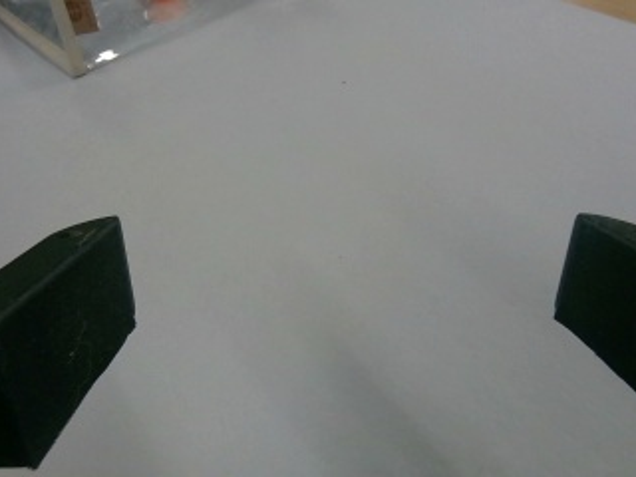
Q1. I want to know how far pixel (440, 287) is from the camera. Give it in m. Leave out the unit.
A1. 0.192

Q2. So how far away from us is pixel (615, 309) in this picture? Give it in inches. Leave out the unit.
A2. 3.1

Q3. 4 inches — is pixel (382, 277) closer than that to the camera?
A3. nope

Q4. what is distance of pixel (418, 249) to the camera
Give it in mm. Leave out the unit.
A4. 206

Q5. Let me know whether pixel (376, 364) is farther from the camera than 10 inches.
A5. nope

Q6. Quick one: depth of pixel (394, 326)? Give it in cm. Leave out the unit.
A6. 18.2

